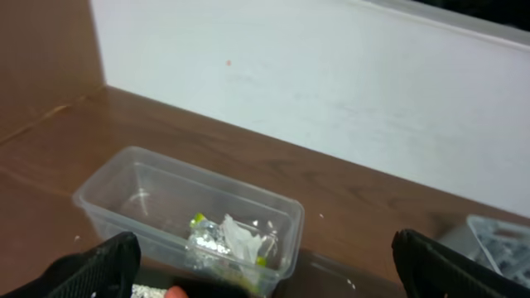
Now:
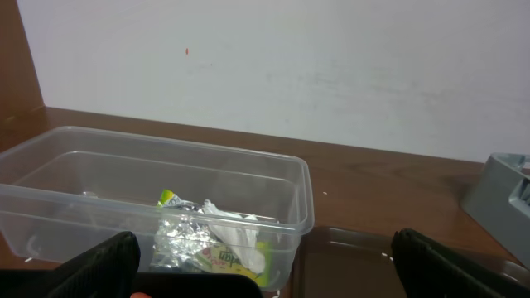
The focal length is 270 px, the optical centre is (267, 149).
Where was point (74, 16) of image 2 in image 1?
[135, 16]
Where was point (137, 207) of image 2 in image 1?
[180, 239]
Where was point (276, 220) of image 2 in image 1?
[276, 237]
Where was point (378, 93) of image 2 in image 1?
[394, 127]
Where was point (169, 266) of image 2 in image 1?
[195, 266]
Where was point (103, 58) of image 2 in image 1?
[157, 55]
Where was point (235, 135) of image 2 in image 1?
[260, 139]
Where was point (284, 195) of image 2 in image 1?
[284, 224]
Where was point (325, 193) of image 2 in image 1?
[321, 215]
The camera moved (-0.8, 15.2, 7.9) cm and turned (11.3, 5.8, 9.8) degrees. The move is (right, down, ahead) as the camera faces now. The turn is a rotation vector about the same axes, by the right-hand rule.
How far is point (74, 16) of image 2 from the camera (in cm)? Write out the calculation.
Same point in image 1: (135, 16)
Lens distortion: small
Corrected for the turn = (135, 16) rotated by (-11.3, -5.8, -9.8) degrees = (93, 97)
Disparity in y = 97 − 16 = 81 px
Pixels from centre = 97 − 149 = -52 px
Depth = (focal length × move down − pixels from centre × move ahead) ÷ disparity = (270 × 15.2 − (-52) × 7.9) ÷ 81 = (4104 − (-410.8)) ÷ 81 = 4514.8 ÷ 81 = 55.7 cm
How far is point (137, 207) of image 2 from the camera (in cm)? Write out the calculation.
Same point in image 1: (180, 239)
Lens distortion: small
Corrected for the turn = (180, 239) rotated by (-11.3, -5.8, -9.8) degrees = (162, 327)
Disparity in y = 327 − 207 = 120 px
Pixels from centre = 327 − 149 = 178 px
Depth = (focal length × move down − pixels from centre × move ahead) ÷ disparity = (270 × 15.2 − 178 × 7.9) ÷ 120 = (4104 − 1406.2) ÷ 120 = 2697.8 ÷ 120 = 22.5 cm
